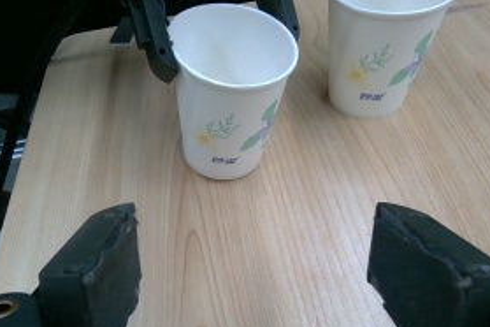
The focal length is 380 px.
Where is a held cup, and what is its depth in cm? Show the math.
Position in the image: (232, 92)
Opposite edges: (178, 96), (284, 84)
Apparent size = sqrt((284 - 178)^2 + (96 - 84)^2) = 107 px
Real size ≈ 5.7 cm
Depth = focal length * real size / apparent size = 380 * 5.7 / 107 = 20.2 cm
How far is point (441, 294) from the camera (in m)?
0.070
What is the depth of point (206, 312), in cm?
19.8
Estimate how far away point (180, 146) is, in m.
0.270
